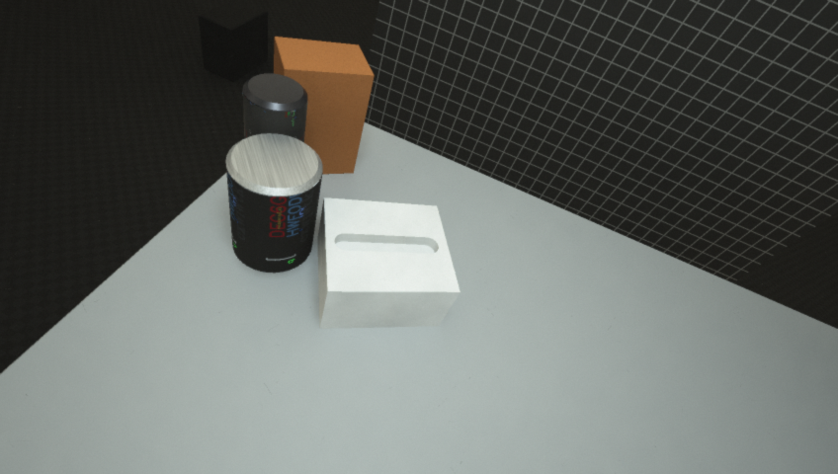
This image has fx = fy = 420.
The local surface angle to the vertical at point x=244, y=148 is 90 degrees.
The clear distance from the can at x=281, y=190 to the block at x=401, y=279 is 0.6 cm.
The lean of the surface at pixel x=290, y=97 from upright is 89 degrees.
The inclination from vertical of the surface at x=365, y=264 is 90 degrees.
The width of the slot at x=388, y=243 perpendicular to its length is 1.9 cm.
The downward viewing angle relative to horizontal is 46 degrees.
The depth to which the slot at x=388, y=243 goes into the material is 1.1 cm.
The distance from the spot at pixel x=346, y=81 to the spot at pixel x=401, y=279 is 20.8 cm.
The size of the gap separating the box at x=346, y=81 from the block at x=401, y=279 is 9.7 cm.
